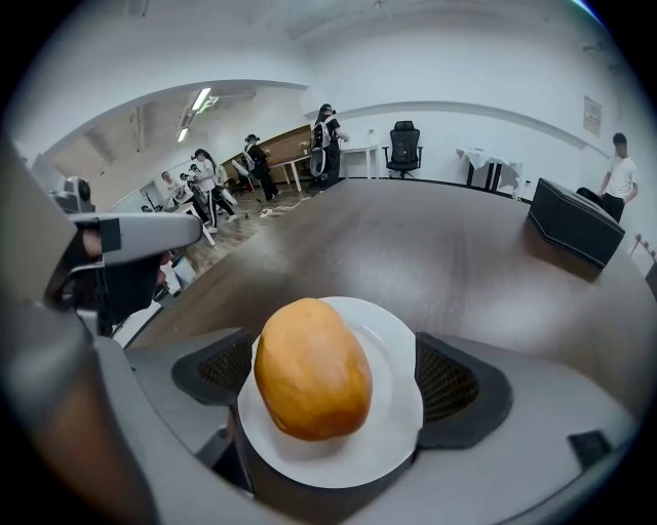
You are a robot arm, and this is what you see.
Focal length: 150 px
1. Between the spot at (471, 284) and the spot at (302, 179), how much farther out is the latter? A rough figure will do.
14 feet
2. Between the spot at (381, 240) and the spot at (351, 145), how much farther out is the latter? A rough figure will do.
9 feet
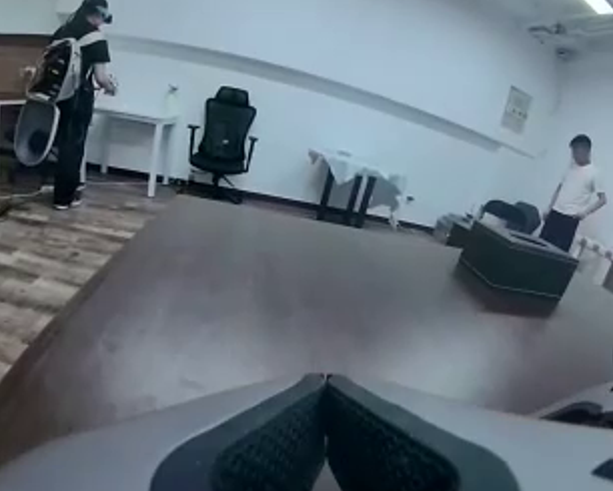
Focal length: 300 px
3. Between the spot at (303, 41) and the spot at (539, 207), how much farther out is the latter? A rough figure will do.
3 feet
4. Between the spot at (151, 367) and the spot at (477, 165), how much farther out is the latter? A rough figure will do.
12 feet
